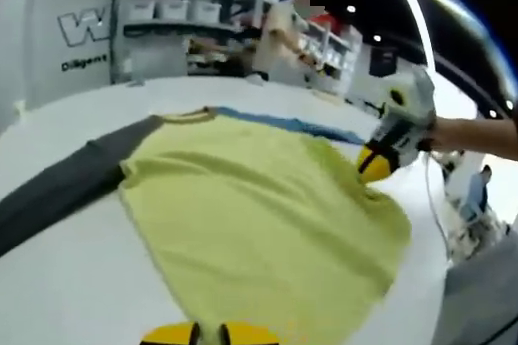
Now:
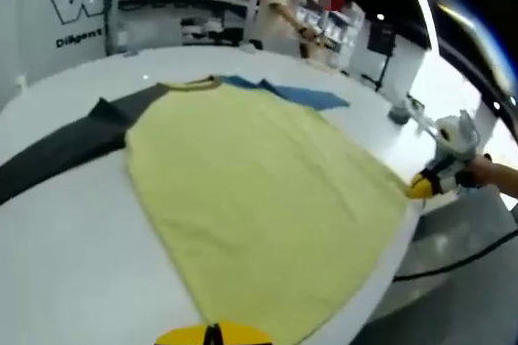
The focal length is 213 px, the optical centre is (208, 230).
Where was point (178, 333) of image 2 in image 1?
on the gripper
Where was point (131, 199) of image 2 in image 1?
[141, 308]
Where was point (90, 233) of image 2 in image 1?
out of view
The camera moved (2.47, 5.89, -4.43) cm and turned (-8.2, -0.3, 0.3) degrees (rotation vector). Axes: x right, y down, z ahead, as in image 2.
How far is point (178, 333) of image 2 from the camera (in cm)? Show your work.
Same point in image 1: it moves with the camera, so can't triangulate
Estimated depth ≈ 9.3 cm
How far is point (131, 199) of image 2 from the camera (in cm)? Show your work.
Same point in image 1: (141, 308)
Lens distortion: too large to triangulate
Estimated depth ≈ 17.7 cm
